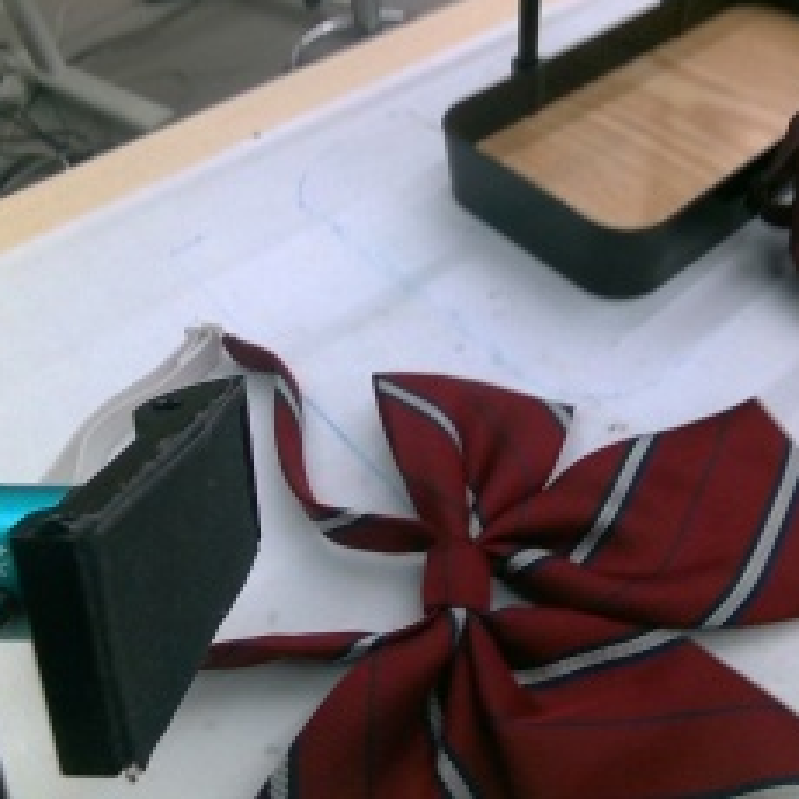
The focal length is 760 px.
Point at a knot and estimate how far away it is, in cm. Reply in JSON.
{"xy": [460, 571], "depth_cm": 17.5}
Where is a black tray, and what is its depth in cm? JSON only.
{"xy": [616, 251], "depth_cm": 23.5}
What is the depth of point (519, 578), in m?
0.179
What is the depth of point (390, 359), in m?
0.240
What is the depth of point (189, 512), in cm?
8.1
